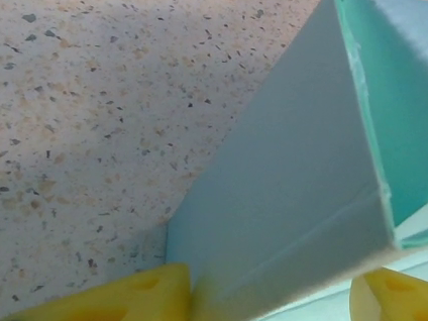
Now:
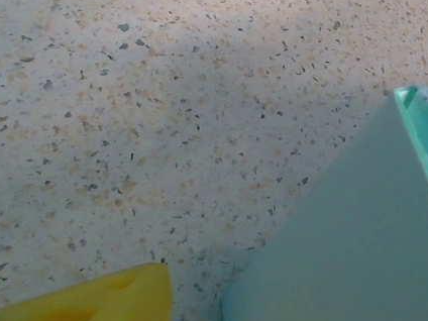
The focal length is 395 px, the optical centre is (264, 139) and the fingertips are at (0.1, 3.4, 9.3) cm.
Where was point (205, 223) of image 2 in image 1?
[135, 218]
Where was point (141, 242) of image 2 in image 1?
[65, 245]
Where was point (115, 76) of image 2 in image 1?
[23, 69]
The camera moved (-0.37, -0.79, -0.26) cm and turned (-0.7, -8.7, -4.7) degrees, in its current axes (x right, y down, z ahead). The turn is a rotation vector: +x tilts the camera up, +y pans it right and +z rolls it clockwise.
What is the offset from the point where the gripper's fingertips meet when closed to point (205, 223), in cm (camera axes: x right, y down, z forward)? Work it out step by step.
Same point in image 1: (135, 218)
Lens distortion: small
Without the rotation = (135, 218) rotated by (0.7, 8.7, 4.7) degrees = (193, 202)
Disparity in y = 202 - 223 = -21 px
Pixels from centre = 202 - 139 = 63 px
Depth = (focal length * move down - pixels from centre * move ahead) / disparity = (395 * (-0.79) - 63 * (-0.26)) / (-21) = (-312.05 - (-16.38)) / (-21) = -295.67 / (-21) = 14.1 cm
Right of the camera = (x - centre x) * depth / focal length = (205 - 264) * 14.1 / 395 = -2.1 cm
Down from the camera = (y - centre y) * depth / focal length = (223 - 139) * 14.1 / 395 = 3.0 cm
Offset = (right, down, depth) - fingertips = (-2.1, 3.0, 14.1) - (0.1, 3.4, 9.3) = (-2.2, -0.4, 4.8) cm
Between the fingers? no
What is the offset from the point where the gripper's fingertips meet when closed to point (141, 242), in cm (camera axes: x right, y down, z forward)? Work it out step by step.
Same point in image 1: (65, 245)
Lens distortion: small
Without the rotation = (65, 245) rotated by (0.7, 8.7, 4.7) degrees = (129, 220)
Disparity in y = 220 - 242 = -22 px
Pixels from centre = 220 - 139 = 81 px
Depth = (focal length * move down - pixels from centre * move ahead) / disparity = (395 * (-0.79) - 81 * (-0.26)) / (-22) = (-312.05 - (-21.06)) / (-22) = -290.99 / (-22) = 13.2 cm
Right of the camera = (x - centre x) * depth / focal length = (141 - 264) * 13.2 / 395 = -4.1 cm
Down from the camera = (y - centre y) * depth / focal length = (242 - 139) * 13.2 / 395 = 3.4 cm
Offset = (right, down, depth) - fingertips = (-4.1, 3.4, 13.2) - (0.1, 3.4, 9.3) = (-4.2, 0.0, 3.9) cm
Between the fingers? no
